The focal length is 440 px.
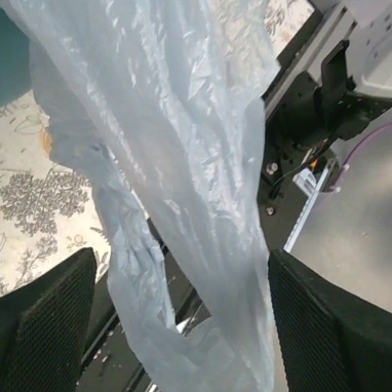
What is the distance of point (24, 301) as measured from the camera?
0.318 feet

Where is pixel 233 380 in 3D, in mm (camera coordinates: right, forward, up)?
(13, 152, -64)

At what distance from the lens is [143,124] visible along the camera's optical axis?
12.6cm

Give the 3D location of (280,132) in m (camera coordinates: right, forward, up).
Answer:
(0.107, 0.564, 0.082)

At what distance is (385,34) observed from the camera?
0.40 metres

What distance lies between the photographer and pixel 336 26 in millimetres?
728

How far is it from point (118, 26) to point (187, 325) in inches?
14.15

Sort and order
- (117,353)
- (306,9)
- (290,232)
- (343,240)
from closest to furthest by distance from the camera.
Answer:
1. (117,353)
2. (290,232)
3. (343,240)
4. (306,9)

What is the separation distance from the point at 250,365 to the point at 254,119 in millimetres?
85

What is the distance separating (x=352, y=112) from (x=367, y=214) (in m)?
0.23

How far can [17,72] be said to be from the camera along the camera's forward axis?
0.30 meters

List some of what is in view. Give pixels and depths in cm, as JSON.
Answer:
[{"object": "thin pale-blue plastic bag", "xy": [163, 99], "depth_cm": 12.5}, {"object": "black rail", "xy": [308, 115], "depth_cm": 53.2}]

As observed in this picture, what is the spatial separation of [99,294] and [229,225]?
284 mm

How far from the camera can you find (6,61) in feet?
0.92

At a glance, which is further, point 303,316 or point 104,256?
point 104,256

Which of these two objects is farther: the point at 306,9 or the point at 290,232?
the point at 306,9

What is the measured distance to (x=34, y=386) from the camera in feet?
0.30

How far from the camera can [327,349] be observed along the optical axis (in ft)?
0.30
